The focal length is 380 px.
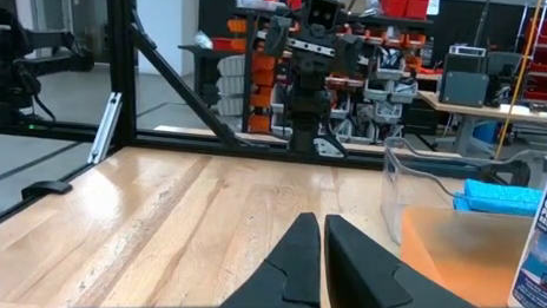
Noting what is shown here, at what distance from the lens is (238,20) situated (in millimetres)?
2249

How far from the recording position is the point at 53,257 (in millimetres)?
398

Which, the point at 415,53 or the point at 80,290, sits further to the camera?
the point at 415,53

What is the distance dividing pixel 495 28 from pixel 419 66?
2168 mm

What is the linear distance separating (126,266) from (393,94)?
1926 millimetres

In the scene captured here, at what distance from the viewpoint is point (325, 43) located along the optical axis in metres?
0.572

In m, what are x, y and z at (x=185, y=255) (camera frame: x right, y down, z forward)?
(-0.097, 0.112, 0.423)

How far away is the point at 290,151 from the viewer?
0.772m

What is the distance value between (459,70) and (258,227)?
2.186m

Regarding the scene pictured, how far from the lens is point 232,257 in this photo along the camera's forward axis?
42.5cm

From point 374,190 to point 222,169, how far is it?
27.7 centimetres

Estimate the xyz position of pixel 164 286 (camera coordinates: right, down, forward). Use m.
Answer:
(-0.105, 0.127, 0.367)

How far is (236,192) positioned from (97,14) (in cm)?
447.3

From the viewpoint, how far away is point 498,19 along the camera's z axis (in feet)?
11.768

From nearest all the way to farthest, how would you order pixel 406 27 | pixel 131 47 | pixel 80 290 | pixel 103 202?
pixel 80 290, pixel 103 202, pixel 131 47, pixel 406 27

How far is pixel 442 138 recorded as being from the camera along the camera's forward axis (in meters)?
3.021

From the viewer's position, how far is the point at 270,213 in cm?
54.6

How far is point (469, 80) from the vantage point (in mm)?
2219

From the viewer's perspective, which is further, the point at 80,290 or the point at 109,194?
the point at 109,194

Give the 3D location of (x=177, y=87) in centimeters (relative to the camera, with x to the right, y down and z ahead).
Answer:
(-18.9, -13.0, 76.4)

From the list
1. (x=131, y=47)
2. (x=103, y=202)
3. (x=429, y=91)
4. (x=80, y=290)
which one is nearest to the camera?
(x=80, y=290)

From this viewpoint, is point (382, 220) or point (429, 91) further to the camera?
point (429, 91)

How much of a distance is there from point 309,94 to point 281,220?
0.911 feet
